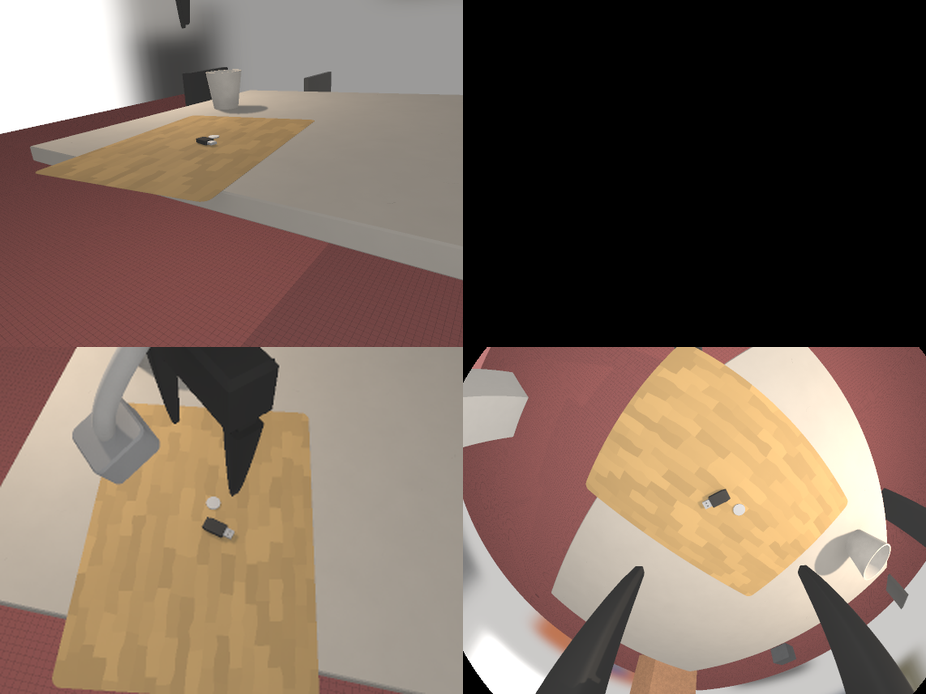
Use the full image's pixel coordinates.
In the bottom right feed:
The distance between the lens and the coin near (739, 510) is 10.5 inches.
Measured from the camera, the closer of the plug near (716, 499) and the point at (659, 606) is the plug near (716, 499).
The cup near (865, 550) is at a depth of 8.2 inches.
From where the picture was taken, the point at (686, 463) is about 9.6 inches away.
From the lens, the point at (739, 412) is about 8.1 inches away.
